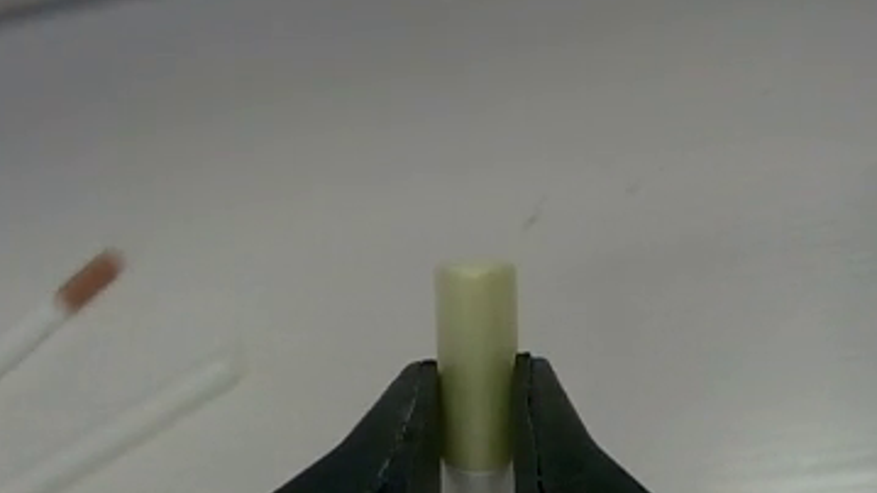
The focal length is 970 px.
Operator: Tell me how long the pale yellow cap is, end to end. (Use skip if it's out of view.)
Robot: 3.1 cm
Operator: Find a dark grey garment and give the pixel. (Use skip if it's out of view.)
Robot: skip
